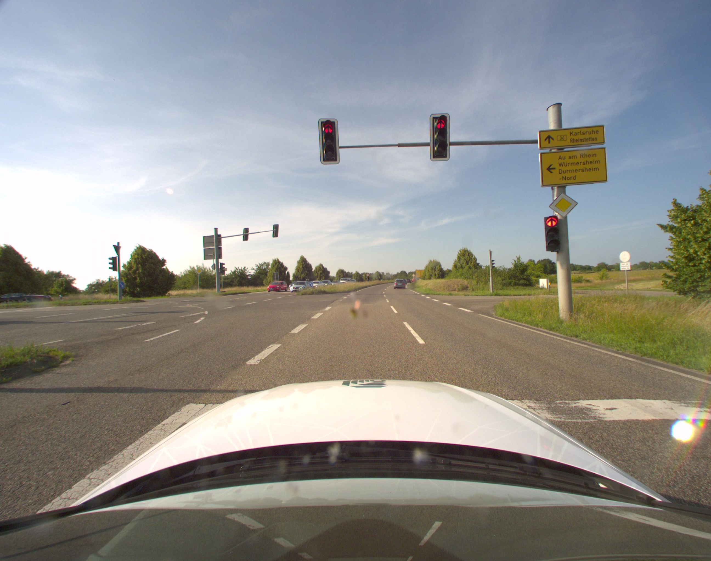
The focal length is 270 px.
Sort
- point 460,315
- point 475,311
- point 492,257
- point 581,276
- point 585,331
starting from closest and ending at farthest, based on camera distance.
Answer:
point 585,331, point 460,315, point 475,311, point 492,257, point 581,276

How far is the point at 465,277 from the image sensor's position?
3155cm

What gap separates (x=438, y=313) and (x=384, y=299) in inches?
351

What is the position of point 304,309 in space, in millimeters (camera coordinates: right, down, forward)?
(-2949, 1602, 14048)

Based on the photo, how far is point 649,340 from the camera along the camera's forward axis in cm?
586

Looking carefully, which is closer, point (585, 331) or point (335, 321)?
point (585, 331)

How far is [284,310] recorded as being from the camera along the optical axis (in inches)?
539

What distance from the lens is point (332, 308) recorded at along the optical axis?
14421 mm

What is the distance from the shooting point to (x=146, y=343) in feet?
21.5

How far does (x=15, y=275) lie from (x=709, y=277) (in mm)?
62360

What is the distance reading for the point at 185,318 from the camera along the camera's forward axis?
11096 mm

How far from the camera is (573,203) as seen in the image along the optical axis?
27.9 ft

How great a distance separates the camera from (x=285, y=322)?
9.63 m

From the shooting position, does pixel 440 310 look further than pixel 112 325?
Yes

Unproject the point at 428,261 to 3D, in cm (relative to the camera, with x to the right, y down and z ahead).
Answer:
(1960, -498, 7645)

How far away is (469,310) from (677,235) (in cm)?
917

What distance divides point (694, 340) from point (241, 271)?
82696mm

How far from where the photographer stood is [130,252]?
38514 mm

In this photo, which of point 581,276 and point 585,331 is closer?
point 585,331

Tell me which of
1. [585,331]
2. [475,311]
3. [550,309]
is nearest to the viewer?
[585,331]

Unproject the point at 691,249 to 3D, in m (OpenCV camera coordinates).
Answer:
(13.49, -1.20, 10.84)

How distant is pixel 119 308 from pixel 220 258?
45.4 ft

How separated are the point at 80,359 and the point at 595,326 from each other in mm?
12281
